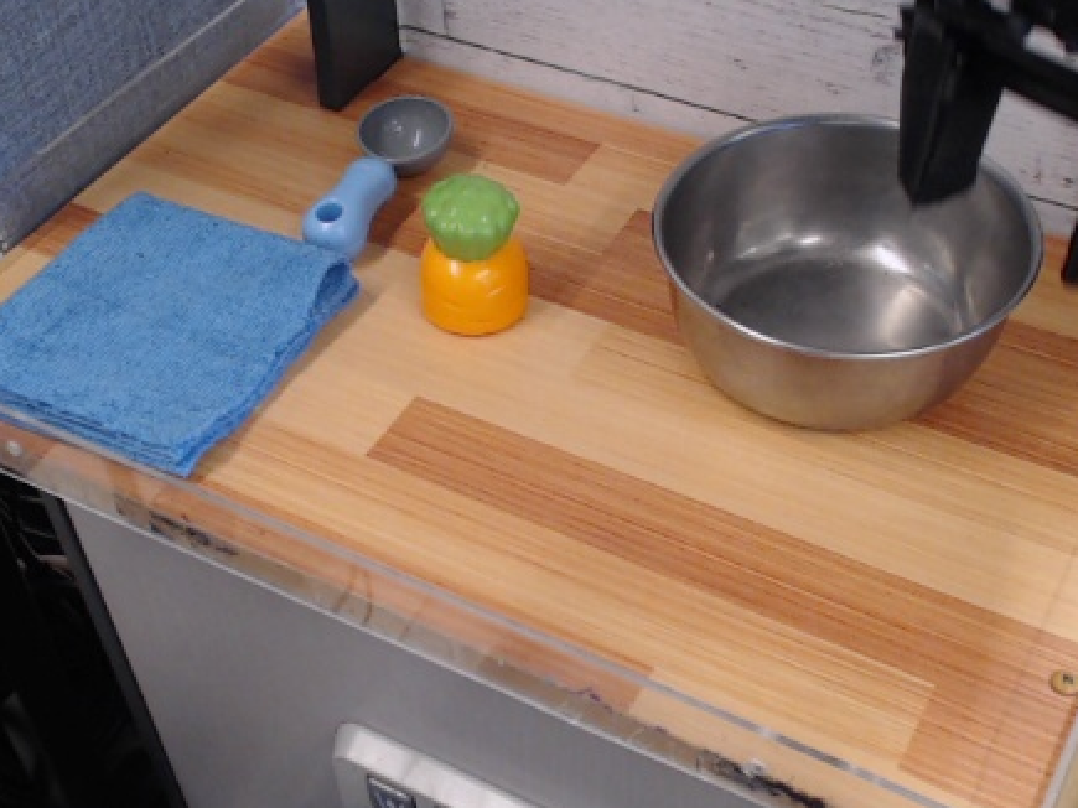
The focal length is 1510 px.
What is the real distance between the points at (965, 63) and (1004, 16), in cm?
2.4
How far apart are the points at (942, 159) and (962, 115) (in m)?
0.01
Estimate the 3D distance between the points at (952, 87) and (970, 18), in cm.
1.8
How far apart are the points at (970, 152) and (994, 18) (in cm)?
3.9
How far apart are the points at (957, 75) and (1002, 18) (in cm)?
2.3
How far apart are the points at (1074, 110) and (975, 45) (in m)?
0.03
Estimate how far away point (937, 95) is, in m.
0.41
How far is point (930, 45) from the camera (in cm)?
40.1
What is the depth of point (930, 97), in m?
0.41
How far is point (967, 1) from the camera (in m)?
0.40
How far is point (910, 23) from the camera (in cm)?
41.5
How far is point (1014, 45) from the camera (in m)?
0.40
